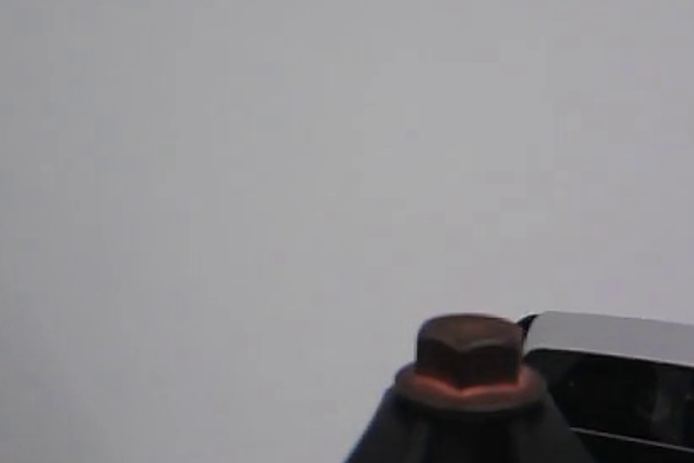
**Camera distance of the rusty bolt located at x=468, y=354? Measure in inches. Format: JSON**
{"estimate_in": 4}

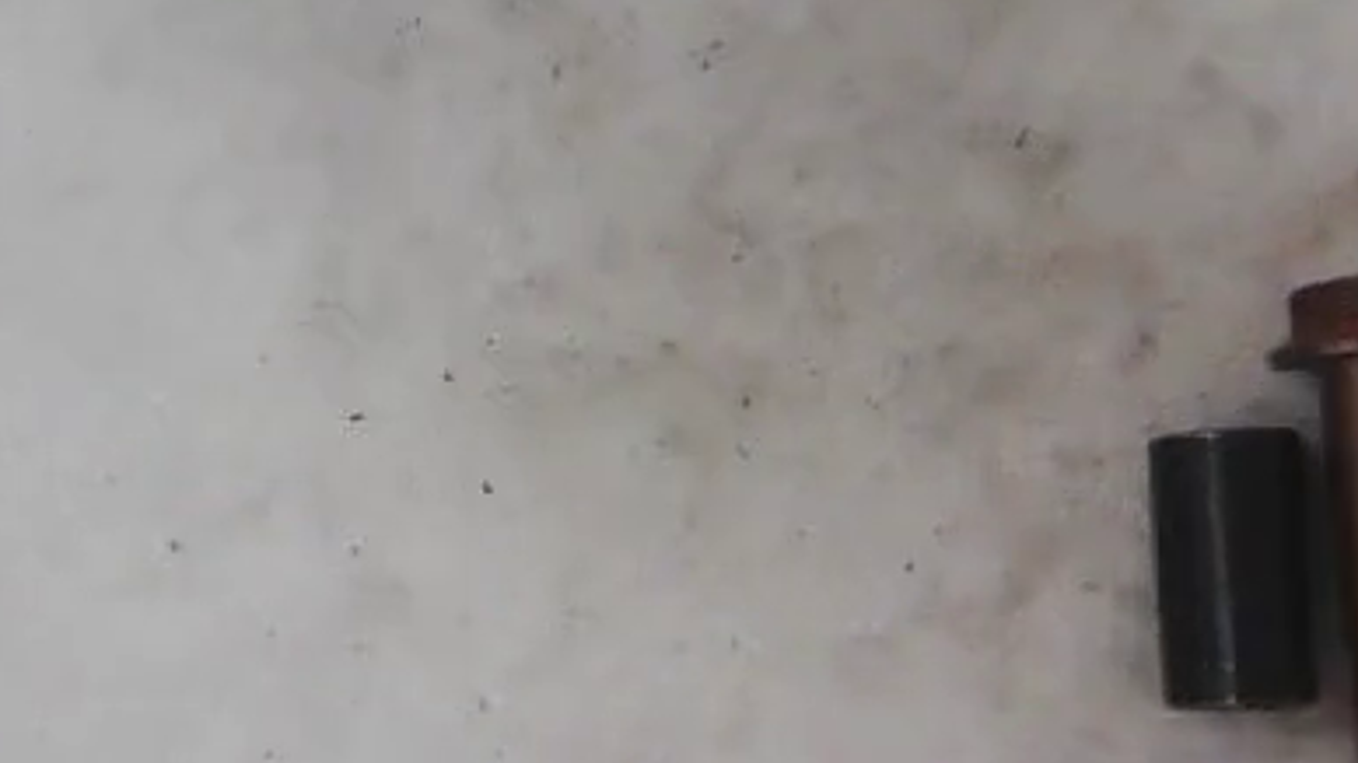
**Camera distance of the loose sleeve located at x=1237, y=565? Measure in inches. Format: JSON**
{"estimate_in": 8}

